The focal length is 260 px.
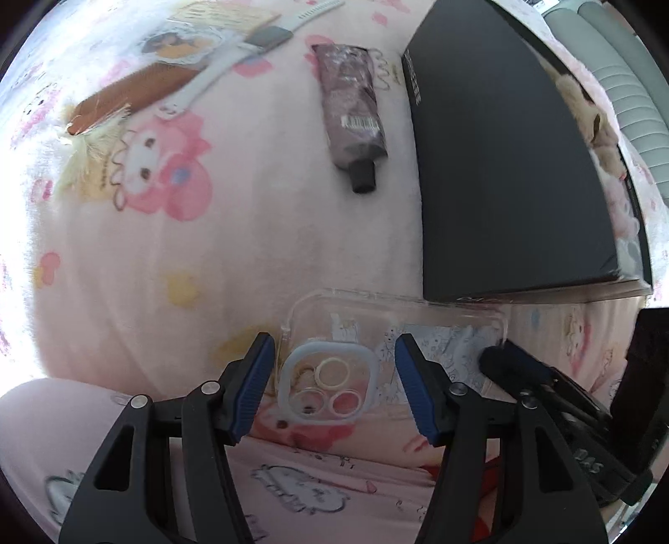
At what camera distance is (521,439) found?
0.150 feet

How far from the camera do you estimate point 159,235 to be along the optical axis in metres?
0.145

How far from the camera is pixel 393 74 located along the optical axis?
0.707ft

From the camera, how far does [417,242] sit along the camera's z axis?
0.594ft

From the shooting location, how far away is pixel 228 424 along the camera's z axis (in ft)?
0.206

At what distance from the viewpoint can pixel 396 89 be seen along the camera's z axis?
0.210 meters
